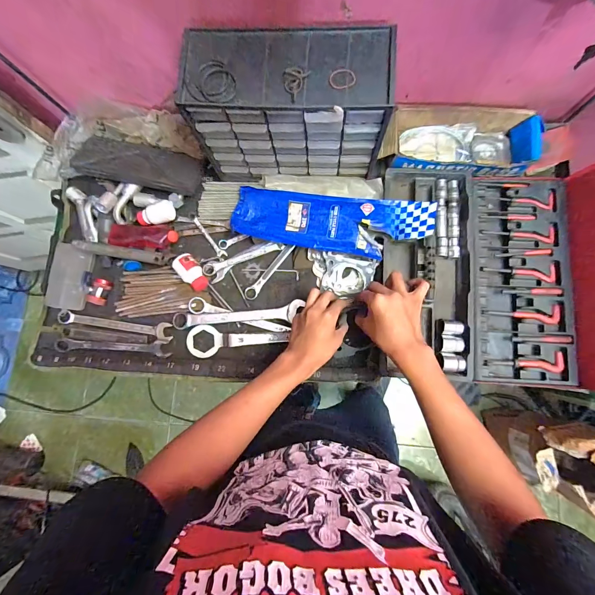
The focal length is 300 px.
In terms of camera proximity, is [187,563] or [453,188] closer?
[187,563]

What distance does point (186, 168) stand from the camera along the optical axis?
1.961ft

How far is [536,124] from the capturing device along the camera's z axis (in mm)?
533

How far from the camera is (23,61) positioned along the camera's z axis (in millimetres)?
513

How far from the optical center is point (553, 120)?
23.02 inches

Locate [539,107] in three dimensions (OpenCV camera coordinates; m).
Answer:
(0.448, -0.352, 0.560)

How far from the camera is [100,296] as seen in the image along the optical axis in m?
0.58

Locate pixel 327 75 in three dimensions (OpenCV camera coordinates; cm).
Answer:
(4.1, -30.0, 40.9)

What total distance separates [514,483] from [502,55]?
1.981 feet

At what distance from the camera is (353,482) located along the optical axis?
297mm

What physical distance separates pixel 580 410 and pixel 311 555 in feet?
4.47

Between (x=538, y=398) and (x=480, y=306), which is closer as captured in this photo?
(x=480, y=306)

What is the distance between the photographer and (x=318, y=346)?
0.47m

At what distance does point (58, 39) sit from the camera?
1.573 feet

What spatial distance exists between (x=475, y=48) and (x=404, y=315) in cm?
43.0

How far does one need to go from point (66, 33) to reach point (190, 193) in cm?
28.4

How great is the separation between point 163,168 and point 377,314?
0.49 meters

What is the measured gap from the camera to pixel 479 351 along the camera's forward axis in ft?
1.72

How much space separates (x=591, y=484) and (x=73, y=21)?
1566mm

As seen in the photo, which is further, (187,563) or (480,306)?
(480,306)

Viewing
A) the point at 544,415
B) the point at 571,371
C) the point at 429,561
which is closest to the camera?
the point at 429,561

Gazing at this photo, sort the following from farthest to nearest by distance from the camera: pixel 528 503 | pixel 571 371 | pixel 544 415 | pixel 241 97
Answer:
pixel 544 415
pixel 571 371
pixel 241 97
pixel 528 503

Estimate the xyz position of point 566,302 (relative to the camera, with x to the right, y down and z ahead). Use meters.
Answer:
(0.464, 0.008, 0.521)
